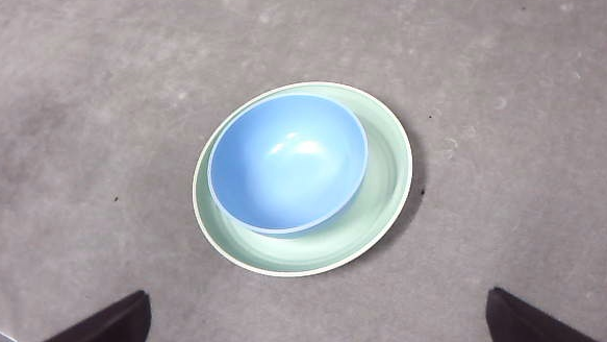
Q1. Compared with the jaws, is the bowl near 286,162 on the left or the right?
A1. left

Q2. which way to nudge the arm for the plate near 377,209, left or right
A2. right

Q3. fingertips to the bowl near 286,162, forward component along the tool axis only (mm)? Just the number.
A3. 329

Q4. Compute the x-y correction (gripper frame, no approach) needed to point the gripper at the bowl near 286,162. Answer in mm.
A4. 31 left / 66 down

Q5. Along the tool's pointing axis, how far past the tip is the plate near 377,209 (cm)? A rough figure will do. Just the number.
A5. 28

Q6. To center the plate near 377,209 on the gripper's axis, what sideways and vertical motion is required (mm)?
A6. 52 right / 92 down

